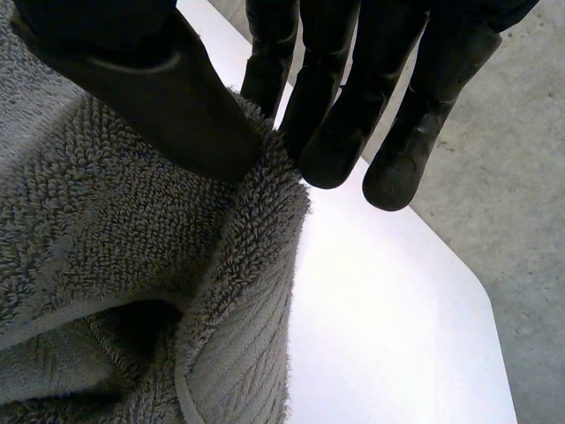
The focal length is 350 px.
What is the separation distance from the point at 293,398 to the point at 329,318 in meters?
0.07

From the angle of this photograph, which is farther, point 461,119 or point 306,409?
point 461,119

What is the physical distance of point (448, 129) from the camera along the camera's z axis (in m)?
0.54

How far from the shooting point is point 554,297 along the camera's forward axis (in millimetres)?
564

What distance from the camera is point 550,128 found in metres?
0.49

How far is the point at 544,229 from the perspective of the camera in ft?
1.76

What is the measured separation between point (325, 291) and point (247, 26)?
1.677 feet

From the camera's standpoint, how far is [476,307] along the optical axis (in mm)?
496

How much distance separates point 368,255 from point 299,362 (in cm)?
17.8

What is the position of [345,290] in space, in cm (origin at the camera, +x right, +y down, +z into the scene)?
(5.7, 7.0, 30.0)

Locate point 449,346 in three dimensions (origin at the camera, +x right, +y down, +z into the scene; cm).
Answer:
(18.0, 14.5, 36.4)

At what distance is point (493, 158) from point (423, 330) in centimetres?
32.8

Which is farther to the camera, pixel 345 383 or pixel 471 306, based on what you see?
pixel 471 306

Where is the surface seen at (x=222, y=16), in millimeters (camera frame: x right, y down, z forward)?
(-101, -340, 610)

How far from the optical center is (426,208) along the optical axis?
23.36 inches

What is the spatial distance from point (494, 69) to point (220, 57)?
0.39m

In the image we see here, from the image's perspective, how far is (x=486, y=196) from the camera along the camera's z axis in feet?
1.81

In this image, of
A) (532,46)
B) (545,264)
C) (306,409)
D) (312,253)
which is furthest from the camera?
(545,264)

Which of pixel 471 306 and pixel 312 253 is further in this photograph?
pixel 471 306

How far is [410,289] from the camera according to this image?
1.263 feet

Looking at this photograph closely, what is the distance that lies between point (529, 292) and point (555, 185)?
7.35 inches

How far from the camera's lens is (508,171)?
0.53m

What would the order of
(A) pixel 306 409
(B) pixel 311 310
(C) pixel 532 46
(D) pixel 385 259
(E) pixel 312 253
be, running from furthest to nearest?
1. (C) pixel 532 46
2. (D) pixel 385 259
3. (E) pixel 312 253
4. (B) pixel 311 310
5. (A) pixel 306 409
